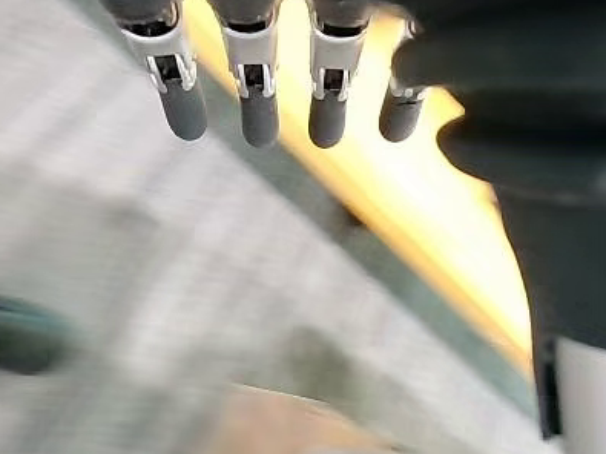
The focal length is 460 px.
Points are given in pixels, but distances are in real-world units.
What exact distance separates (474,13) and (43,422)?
1.686 ft

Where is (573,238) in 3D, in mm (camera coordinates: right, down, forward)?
(40, 2, 69)

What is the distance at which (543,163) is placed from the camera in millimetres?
65

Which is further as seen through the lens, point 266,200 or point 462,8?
point 266,200

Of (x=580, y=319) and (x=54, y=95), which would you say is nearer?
(x=580, y=319)

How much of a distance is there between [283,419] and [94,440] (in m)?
0.187

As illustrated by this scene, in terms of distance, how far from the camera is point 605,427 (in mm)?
88

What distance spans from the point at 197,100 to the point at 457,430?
2.405 ft

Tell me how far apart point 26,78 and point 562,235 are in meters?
0.557

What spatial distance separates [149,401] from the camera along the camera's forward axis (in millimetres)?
496

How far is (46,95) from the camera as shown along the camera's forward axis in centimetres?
49.7

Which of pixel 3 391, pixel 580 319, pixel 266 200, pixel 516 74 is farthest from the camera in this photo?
pixel 266 200

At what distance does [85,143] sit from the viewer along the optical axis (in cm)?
50.8

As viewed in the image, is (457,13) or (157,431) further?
(157,431)

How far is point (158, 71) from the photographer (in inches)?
5.43

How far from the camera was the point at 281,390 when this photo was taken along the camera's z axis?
57.8 centimetres

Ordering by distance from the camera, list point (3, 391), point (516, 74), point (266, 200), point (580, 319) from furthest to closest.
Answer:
point (266, 200), point (3, 391), point (580, 319), point (516, 74)

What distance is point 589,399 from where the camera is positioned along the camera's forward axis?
87mm

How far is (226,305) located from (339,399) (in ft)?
0.674

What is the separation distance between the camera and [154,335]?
510 mm

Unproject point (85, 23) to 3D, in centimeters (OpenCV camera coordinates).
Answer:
(-25.0, -23.4, 53.1)

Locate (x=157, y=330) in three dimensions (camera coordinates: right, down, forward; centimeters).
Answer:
(-15.9, 11.3, 51.2)

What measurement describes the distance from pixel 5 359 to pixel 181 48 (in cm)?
42.9
